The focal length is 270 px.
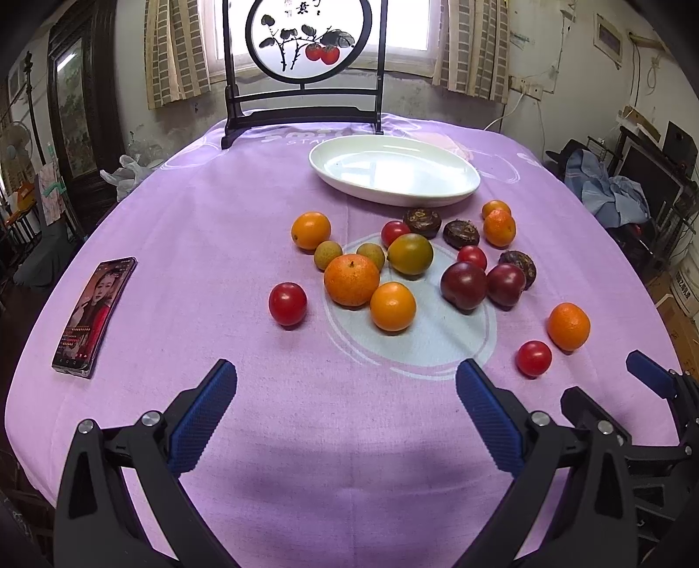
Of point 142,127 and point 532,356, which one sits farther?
point 142,127

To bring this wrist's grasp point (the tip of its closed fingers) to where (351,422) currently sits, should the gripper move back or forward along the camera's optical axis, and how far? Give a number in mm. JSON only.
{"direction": "forward", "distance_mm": 27}

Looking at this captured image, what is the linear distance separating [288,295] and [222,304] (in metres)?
0.071

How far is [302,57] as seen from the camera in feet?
1.367

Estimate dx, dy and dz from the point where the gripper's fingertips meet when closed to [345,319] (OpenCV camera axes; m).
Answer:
(0.000, -0.010, 0.082)

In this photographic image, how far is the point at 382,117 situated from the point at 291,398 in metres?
0.718

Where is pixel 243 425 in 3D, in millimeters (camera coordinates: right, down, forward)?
(-68, 92, 153)

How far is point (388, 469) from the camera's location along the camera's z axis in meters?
0.136

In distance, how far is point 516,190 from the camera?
1.253 ft

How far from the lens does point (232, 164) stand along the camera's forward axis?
41.5 cm

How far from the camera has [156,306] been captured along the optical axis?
0.215 metres

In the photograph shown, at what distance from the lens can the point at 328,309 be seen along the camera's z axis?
0.218 meters

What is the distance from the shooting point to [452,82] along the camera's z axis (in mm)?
728

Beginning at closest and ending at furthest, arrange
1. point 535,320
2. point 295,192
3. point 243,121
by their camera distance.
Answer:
point 535,320, point 295,192, point 243,121

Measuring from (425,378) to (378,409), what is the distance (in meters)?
0.041

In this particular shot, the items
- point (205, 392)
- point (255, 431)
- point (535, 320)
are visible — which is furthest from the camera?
point (535, 320)

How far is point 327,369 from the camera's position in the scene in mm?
183

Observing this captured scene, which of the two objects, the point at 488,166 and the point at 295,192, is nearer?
the point at 295,192

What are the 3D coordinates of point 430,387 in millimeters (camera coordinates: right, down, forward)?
(59, 70, 172)

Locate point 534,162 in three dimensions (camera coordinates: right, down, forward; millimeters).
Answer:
(470, -311, 493)

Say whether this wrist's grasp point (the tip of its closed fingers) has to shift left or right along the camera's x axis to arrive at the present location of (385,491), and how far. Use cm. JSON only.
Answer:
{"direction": "right", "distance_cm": 2.4}

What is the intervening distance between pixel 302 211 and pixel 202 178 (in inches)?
8.65

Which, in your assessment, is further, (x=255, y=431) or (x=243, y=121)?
(x=243, y=121)

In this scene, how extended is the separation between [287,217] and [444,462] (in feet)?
0.945

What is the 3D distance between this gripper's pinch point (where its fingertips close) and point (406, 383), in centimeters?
6.9

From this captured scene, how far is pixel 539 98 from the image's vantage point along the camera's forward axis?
81.1 centimetres

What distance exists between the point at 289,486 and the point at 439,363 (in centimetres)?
13.5
